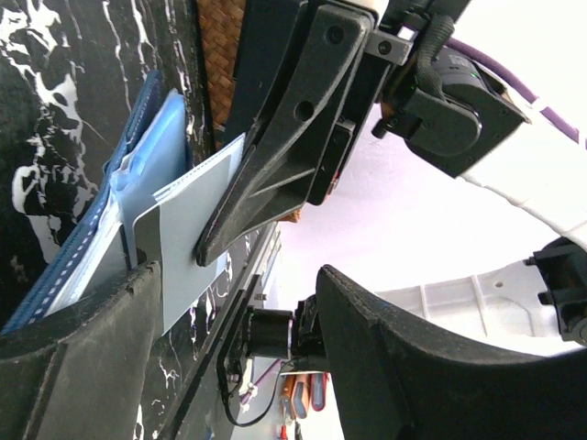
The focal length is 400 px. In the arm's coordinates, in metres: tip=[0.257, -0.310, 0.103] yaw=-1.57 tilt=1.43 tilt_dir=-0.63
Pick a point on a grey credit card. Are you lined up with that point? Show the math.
Grey credit card: at (182, 221)
Spot straight below the gripper: (31, 266)
Gap right in the picture ≈ 0.000 m
Gap up in the picture ≈ 0.019 m
Picture right, in the arm's axes = (cos(yaw), sin(yaw)) = (cos(-1.57), sin(-1.57)) = (0.001, -1.000)
Picture up, in the arm's axes = (-sin(yaw), cos(yaw)) = (1.000, 0.001)
Move = gap right × picture right + gap up × picture up = 0.000 × (0.001, -1.000) + 0.019 × (1.000, 0.001) = (0.019, 0.000) m
Goal = tip + move = (0.257, -0.310) + (0.019, 0.000) = (0.276, -0.310) m
Distance to move = √(0.019² + 0.000²) = 0.019 m
Lined up (within 0.02 m)? 0.019 < 0.02, so yes
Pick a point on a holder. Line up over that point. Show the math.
Holder: at (81, 248)
Spot straight below the gripper: (31, 266)
Gap right in the picture ≈ -0.040 m, ignoring height (the point only appears right of the landing spot because of the viewpoint)
Gap up in the picture ≈ 0.008 m
Picture right, in the arm's axes = (cos(yaw), sin(yaw)) = (cos(-1.57), sin(-1.57)) = (0.001, -1.000)
Picture up, in the arm's axes = (-sin(yaw), cos(yaw)) = (1.000, 0.001)
Move = gap right × picture right + gap up × picture up = -0.040 × (0.001, -1.000) + 0.008 × (1.000, 0.001) = (0.008, 0.040) m
Goal = tip + move = (0.257, -0.310) + (0.008, 0.040) = (0.265, -0.270) m
Distance to move = √(0.008² + 0.040²) = 0.041 m
Lined up before moving (within 0.02 m)? 0.041 ≥ 0.02, so no
